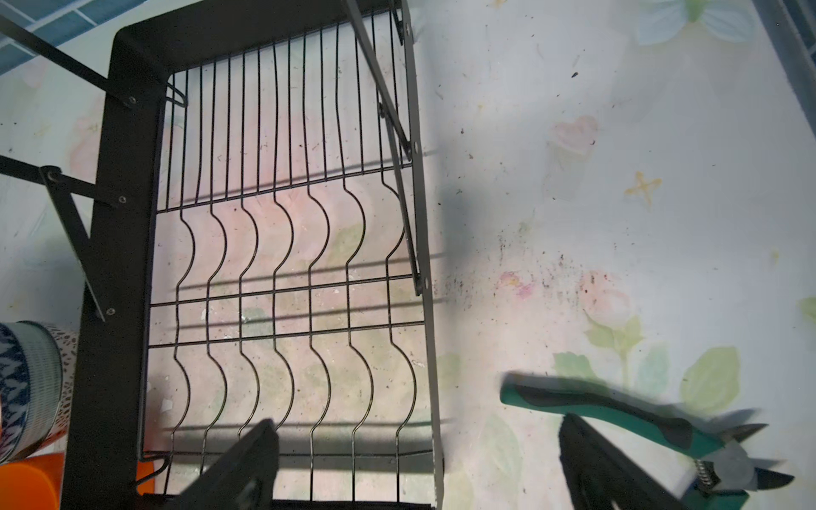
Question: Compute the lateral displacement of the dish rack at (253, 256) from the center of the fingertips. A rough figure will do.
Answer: 16 centimetres left.

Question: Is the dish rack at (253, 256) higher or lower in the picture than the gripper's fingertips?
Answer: The dish rack at (253, 256) is higher in the picture.

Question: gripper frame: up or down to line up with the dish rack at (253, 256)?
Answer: Move the gripper down.

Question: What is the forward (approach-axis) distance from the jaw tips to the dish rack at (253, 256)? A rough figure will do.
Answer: 20 centimetres from the fingertips.

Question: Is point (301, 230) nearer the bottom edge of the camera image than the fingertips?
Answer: No.

